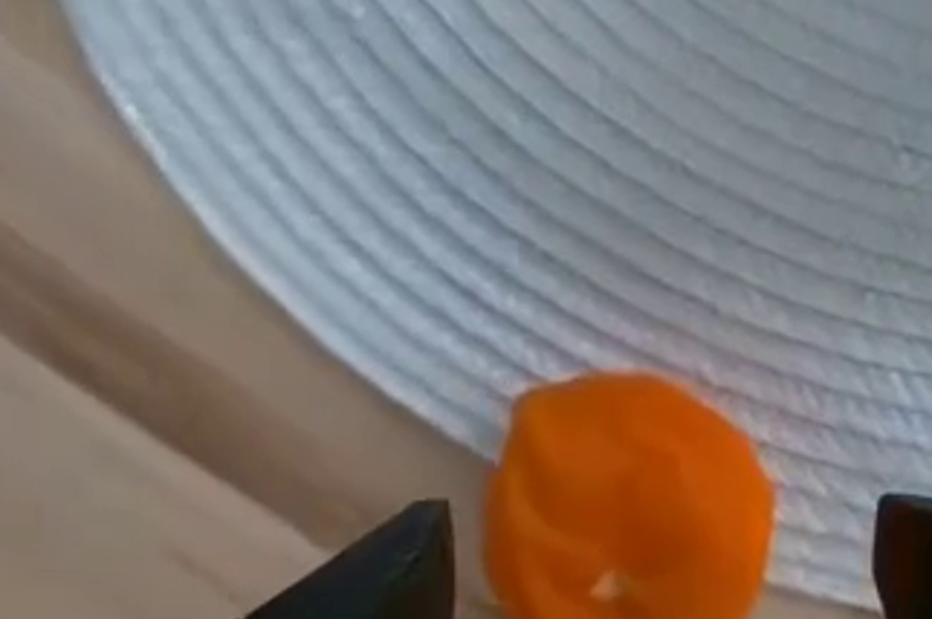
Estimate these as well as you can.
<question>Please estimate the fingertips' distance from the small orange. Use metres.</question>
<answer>0.016</answer>
